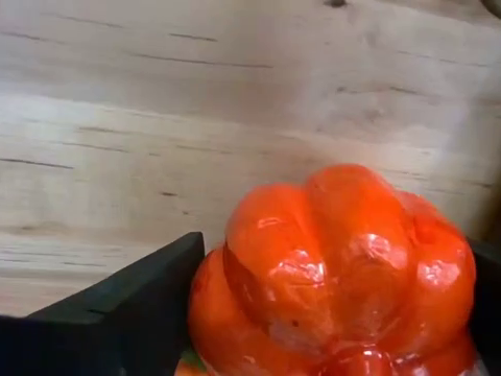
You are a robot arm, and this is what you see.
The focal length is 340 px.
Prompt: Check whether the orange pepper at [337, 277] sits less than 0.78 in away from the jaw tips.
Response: no

